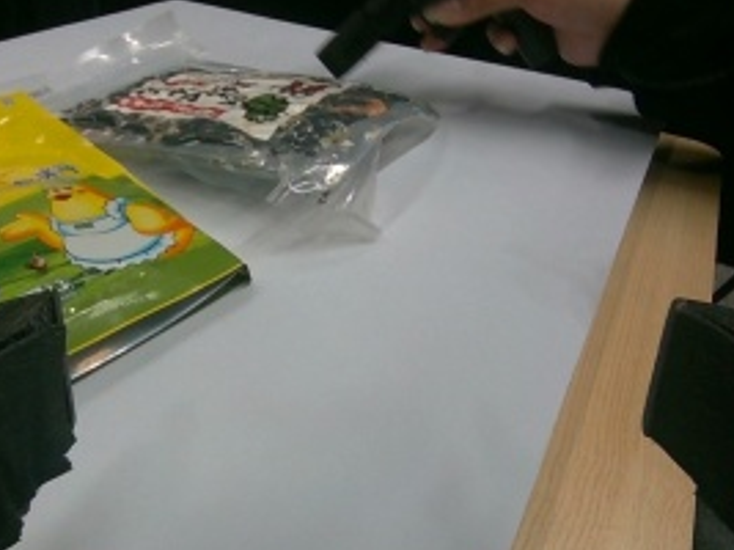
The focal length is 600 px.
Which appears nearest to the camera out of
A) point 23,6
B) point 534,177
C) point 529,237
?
point 529,237

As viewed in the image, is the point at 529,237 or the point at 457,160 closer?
the point at 529,237

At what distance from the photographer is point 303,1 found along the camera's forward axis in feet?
2.75

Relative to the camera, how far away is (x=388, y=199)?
1.043 ft

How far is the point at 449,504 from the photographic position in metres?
0.17

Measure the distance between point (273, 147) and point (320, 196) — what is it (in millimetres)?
35

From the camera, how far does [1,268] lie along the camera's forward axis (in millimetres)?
201

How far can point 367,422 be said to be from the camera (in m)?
0.20

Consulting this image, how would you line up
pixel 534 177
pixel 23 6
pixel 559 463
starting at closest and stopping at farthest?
1. pixel 559 463
2. pixel 534 177
3. pixel 23 6

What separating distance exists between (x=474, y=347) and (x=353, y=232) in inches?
3.48

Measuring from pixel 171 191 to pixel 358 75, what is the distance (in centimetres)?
22.9

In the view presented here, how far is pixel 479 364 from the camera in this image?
0.23 m

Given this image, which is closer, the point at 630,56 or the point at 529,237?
the point at 529,237

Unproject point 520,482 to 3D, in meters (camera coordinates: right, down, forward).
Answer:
(0.046, 0.063, 0.185)

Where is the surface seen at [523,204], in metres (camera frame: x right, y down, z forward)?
(0.082, -0.037, 0.329)

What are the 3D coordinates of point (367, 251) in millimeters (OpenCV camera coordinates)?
(-1, -11, 276)

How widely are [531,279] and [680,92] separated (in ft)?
0.60

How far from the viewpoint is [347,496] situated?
6.77 inches

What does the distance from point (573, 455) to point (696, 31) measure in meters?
0.26

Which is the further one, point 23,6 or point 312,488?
point 23,6

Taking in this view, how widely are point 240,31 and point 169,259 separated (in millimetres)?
393

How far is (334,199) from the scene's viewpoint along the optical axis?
1.019 feet

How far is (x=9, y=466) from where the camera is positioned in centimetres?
6.7
